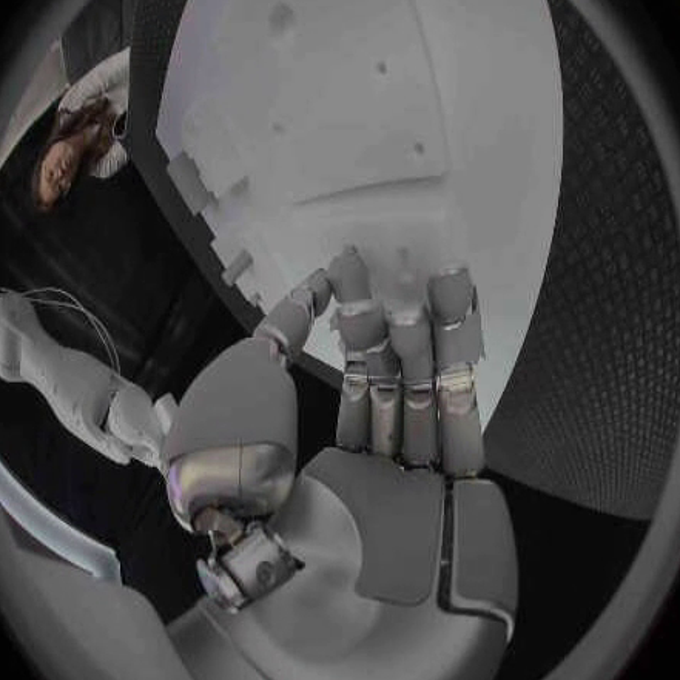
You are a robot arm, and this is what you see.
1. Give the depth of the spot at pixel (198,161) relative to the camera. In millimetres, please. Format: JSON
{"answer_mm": 146}
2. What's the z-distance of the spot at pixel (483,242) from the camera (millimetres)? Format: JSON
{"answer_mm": 88}
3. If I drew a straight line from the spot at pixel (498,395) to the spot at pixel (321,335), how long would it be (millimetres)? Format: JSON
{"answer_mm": 219}
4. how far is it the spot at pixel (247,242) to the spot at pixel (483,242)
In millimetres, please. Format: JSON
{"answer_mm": 214}
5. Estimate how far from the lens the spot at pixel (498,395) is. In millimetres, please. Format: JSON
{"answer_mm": 155}
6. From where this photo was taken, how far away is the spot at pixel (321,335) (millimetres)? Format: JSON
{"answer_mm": 289}
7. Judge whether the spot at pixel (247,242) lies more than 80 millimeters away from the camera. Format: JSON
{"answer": true}
